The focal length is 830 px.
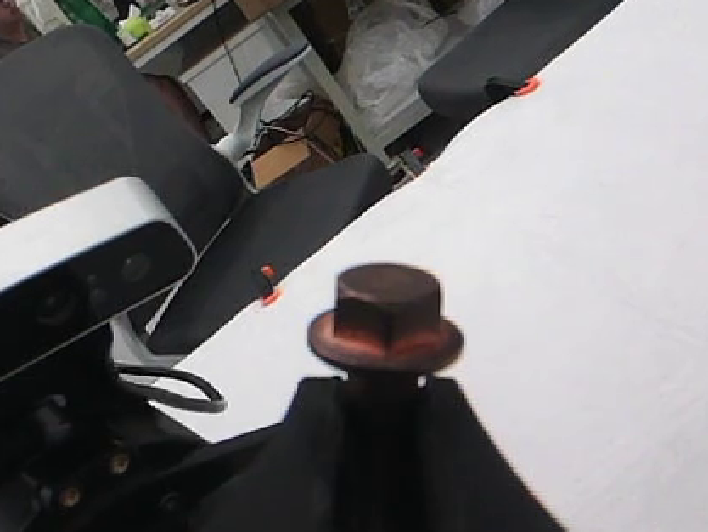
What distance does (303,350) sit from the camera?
0.619 metres

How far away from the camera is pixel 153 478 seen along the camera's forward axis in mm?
193

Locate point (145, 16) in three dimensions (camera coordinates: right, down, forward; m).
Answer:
(-0.815, -0.976, 3.244)

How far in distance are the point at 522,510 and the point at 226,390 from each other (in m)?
0.578

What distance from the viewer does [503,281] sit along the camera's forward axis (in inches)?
20.84

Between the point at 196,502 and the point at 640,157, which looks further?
the point at 640,157

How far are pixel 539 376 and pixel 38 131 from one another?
154.8 cm

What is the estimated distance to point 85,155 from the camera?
69.16 inches

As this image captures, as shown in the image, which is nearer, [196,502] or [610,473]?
[196,502]

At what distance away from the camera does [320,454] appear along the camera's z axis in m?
0.094

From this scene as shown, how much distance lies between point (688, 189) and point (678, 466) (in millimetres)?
194

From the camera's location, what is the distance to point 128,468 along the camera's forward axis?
0.637 feet

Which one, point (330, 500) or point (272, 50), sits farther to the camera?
point (272, 50)

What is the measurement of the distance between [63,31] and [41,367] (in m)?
1.898

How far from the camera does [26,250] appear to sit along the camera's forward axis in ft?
0.594

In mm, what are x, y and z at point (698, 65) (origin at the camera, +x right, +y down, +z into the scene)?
(244, -142, 578)

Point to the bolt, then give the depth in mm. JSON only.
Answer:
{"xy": [386, 335], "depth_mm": 99}

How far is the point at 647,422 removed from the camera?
0.381 m
